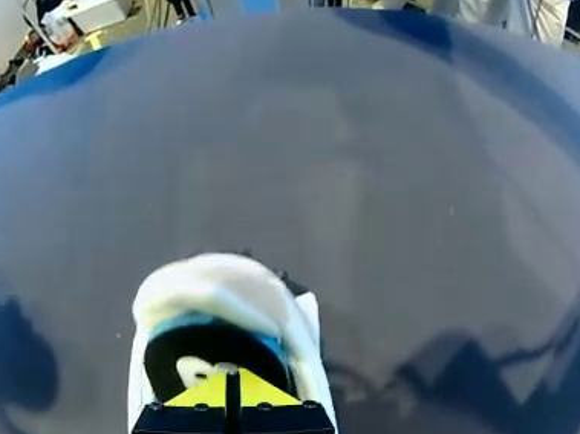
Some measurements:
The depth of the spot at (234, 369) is 104 mm.
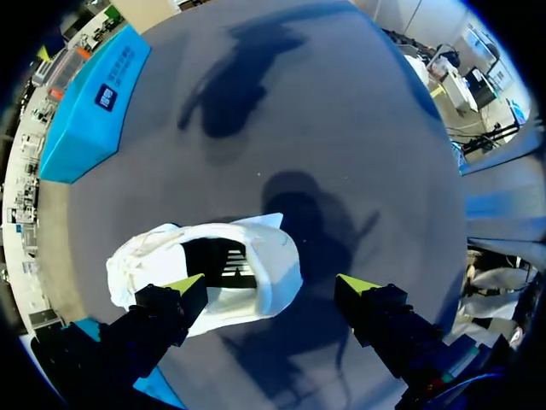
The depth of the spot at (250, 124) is 224 mm.
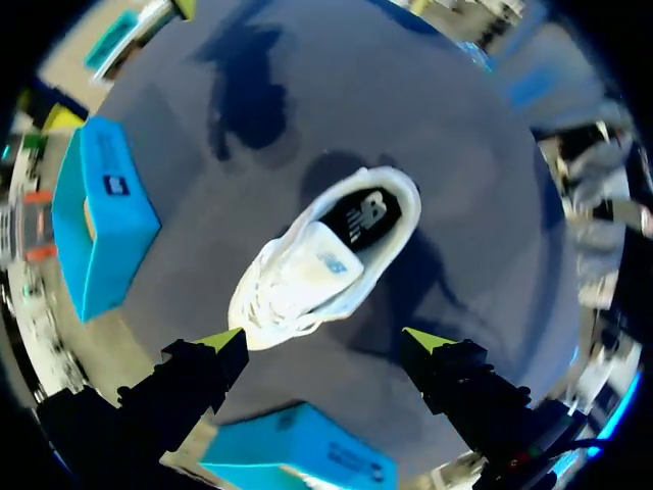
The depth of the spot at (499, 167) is 238 mm.
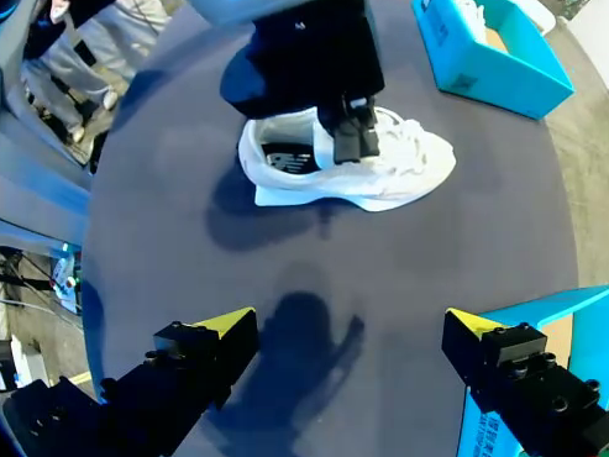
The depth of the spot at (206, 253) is 339 mm.
